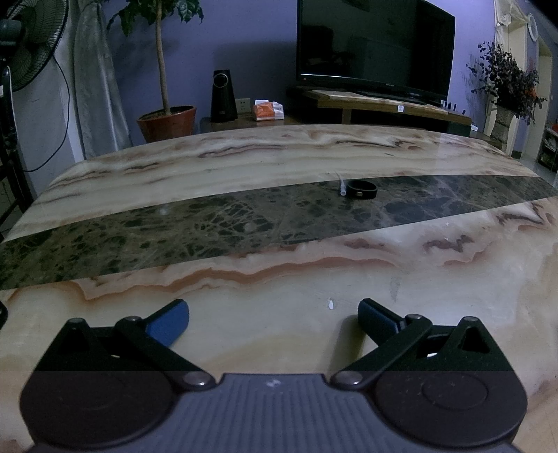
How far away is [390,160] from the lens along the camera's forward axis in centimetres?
37.1

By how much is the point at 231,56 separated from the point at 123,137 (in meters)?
0.691

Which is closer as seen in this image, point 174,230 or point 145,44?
point 174,230

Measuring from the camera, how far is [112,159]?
0.413 meters

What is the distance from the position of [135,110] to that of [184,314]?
1.402m

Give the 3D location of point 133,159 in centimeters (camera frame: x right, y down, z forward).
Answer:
(-25.2, -14.6, 40.0)

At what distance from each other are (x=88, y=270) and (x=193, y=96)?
1.284 metres

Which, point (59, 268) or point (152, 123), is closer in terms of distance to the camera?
point (59, 268)

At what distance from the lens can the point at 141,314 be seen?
0.153 m

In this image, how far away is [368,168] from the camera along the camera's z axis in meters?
0.340

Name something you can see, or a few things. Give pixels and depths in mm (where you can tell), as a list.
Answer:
- marble table (244, 167): 337 mm
- black ring-shaped band (363, 189)

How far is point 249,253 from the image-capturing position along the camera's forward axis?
0.664 feet

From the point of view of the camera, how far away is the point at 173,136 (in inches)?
34.86

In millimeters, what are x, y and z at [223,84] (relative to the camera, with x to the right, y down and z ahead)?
(-228, -698, 995)

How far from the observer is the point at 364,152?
15.49 inches

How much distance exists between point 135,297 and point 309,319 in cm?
12.2

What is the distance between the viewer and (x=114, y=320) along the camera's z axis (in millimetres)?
147

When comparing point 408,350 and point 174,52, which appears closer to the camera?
point 408,350
